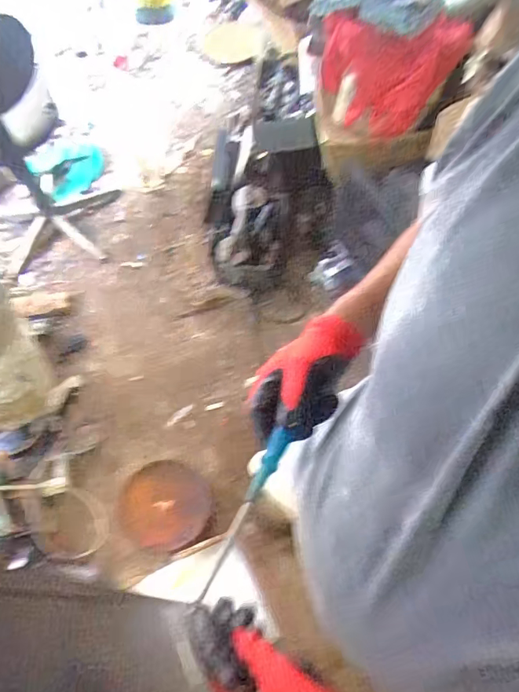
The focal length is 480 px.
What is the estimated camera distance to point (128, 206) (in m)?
1.869

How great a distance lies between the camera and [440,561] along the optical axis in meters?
0.297

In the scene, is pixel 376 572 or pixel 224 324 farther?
pixel 224 324

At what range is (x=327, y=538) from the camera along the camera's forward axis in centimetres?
39.8

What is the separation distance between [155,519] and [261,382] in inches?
30.58

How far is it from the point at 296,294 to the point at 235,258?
24.6cm

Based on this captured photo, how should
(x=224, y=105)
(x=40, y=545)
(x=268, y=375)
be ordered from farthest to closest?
(x=224, y=105), (x=40, y=545), (x=268, y=375)

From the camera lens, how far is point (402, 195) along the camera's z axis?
1.396m

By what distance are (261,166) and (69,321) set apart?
853 mm

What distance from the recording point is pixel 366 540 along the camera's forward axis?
0.358 meters

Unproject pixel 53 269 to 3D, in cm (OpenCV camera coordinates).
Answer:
(-73.9, -27.6, 173.3)

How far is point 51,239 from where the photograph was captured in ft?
5.864

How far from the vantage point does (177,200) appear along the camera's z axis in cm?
189.2

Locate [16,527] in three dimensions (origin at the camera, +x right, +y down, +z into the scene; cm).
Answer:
(-66.2, 49.4, 129.2)

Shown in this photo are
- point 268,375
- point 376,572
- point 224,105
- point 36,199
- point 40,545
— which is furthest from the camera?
point 224,105

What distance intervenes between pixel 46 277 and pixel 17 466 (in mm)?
713

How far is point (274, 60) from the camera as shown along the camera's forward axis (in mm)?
1768

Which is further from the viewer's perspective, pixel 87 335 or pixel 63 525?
pixel 87 335

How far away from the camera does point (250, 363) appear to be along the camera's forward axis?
1588mm

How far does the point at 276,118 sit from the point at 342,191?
47.5 centimetres

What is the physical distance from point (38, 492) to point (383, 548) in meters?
1.244

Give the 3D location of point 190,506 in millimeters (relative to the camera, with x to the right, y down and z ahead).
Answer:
(-172, 398, 1188)
